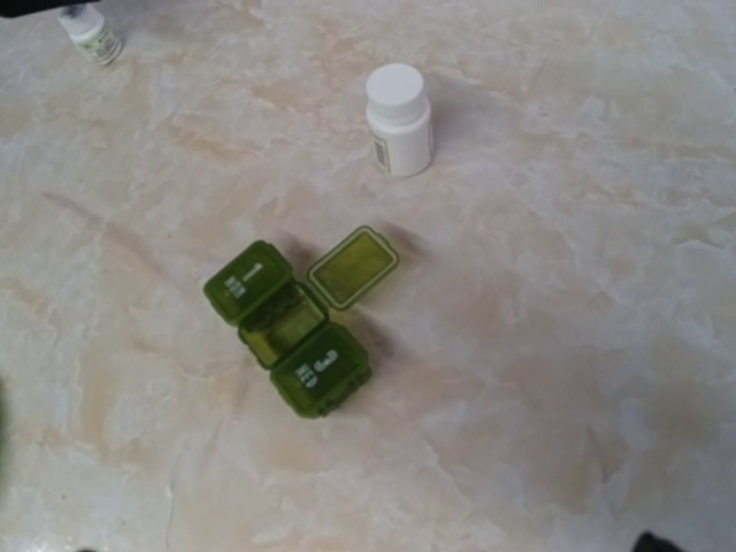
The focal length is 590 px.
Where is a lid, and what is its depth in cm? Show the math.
Pixel: (363, 258)
Edges: (321, 294), (385, 241)
Size in the image = √((385 − 321)² + (294 − 241)²) = 83 px
True size ≈ 4.0 cm
Depth = focal length × true size / size in the image = 590 × 4.0 / 83 = 28.4 cm
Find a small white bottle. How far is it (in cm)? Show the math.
Pixel: (399, 109)
Edges: (369, 122), (431, 117)
Size in the image = √((431 − 369)² + (122 − 117)²) = 62 px
True size ≈ 3.2 cm
Depth = focal length × true size / size in the image = 590 × 3.2 / 62 = 30.5 cm
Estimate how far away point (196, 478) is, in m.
0.271
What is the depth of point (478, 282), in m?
0.293
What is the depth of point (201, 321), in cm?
30.7
